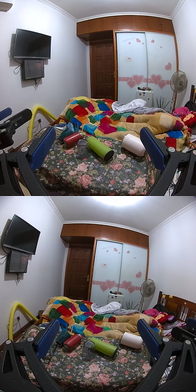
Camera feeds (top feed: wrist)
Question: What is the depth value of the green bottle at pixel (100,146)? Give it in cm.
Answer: About 46.2 centimetres.

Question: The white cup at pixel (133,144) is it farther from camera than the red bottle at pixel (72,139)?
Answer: No.

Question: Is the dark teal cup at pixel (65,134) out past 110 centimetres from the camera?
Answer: No.

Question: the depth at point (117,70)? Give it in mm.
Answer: About 2274 millimetres.

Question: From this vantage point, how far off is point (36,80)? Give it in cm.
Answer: About 135.5 centimetres.

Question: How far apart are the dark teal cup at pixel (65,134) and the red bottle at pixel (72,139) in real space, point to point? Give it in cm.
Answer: About 6.1 centimetres.

